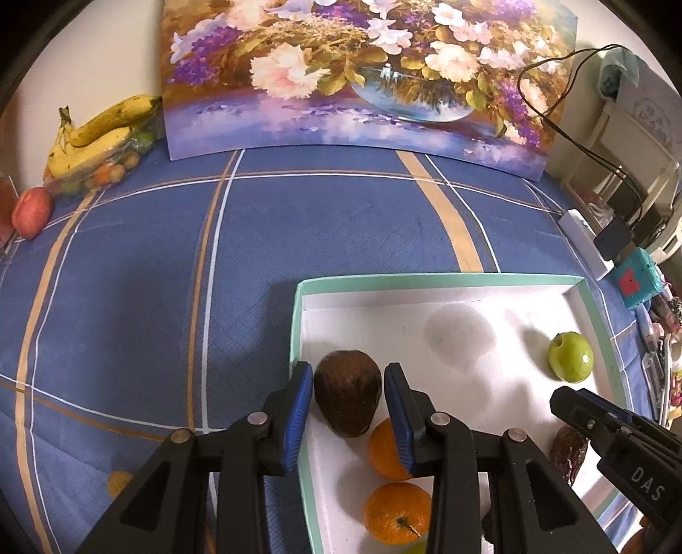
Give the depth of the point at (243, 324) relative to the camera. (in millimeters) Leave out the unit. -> 155
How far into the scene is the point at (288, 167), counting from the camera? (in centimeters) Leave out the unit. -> 24
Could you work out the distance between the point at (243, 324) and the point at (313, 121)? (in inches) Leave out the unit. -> 10
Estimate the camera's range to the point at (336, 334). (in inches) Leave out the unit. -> 6
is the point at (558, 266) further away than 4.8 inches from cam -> yes
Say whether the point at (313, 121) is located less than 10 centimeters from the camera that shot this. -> no
